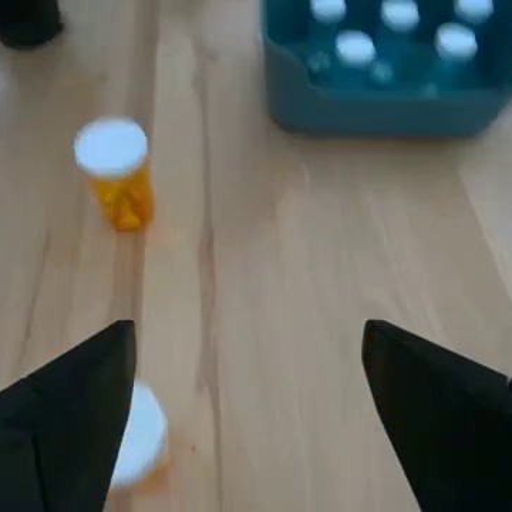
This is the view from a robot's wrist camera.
[request] If columns are counted from the image's left edge, is the white-capped bottle near x=455, y=41's column number minus the white cap near x=111, y=141's positive or negative?
[reply] positive
[request] Hit the white-capped bottle near x=455, y=41 sideways toward the farthest side edge of the frame. Which way is that, left or right?
[reply] left
[request] Which way should the gripper move sideways to back away from the white cap near x=111, y=141, left or right, from the camera's view?
[reply] right
